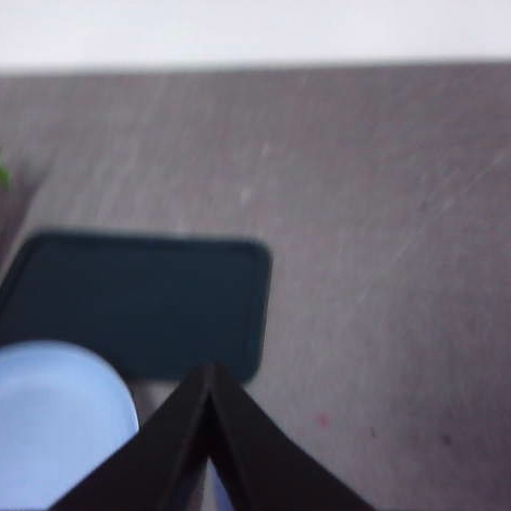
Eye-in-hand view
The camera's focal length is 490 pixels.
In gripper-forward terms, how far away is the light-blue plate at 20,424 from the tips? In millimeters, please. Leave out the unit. 235
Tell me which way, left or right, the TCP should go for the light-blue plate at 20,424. left
